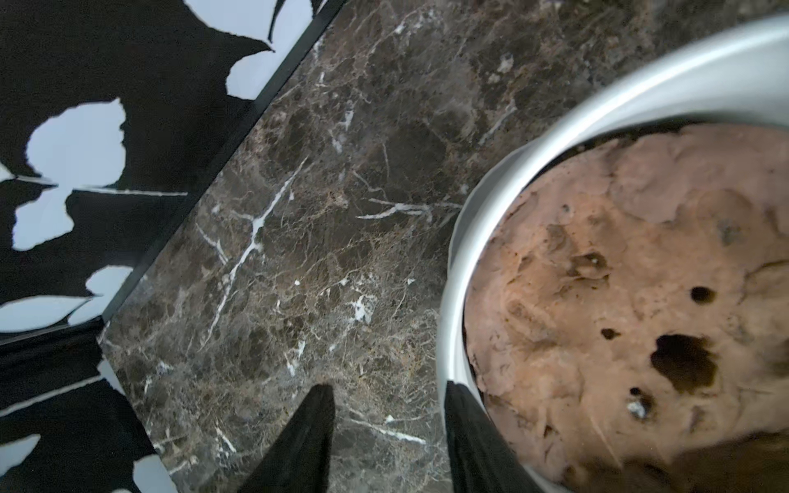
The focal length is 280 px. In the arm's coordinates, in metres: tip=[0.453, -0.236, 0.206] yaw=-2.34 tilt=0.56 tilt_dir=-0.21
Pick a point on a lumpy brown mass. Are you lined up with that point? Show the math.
Lumpy brown mass: pixel (628, 295)
Spot straight below the gripper: (448, 293)
Error right in the image ≈ 0.094 m
Error up in the image ≈ 0.026 m
Image right, in the arm's axes = (cos(yaw), sin(yaw)) = (cos(-2.34), sin(-2.34)) = (-0.696, -0.718)
Image up, in the arm's axes = (-sin(yaw), cos(yaw)) = (0.718, -0.696)
Move = error right * image right + error up * image up = 0.094 * (-0.696, -0.718) + 0.026 * (0.718, -0.696) = (-0.047, -0.086) m
New position = tip + move = (0.453, -0.236) + (-0.047, -0.086) = (0.406, -0.322) m
Distance to move = sqrt((-0.047)^2 + (-0.086)^2) = 0.098 m
Lined up (within 0.02 m)? 0.098 >= 0.02, so no
